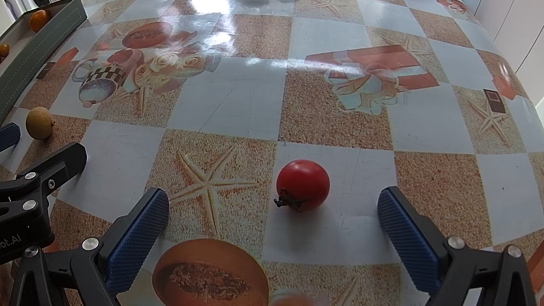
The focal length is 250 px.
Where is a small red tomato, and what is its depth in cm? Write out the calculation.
Pixel: (301, 182)
Edges: (277, 179), (328, 192)
Size in pixels = sqrt((328 - 277)^2 + (192 - 179)^2) = 53 px
Actual size: about 2.2 cm
Distance = focal length * actual size / size in pixels = 250 * 2.2 / 53 = 10.4 cm
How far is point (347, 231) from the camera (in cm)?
10.2
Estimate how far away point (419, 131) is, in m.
0.134
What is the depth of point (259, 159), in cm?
12.6
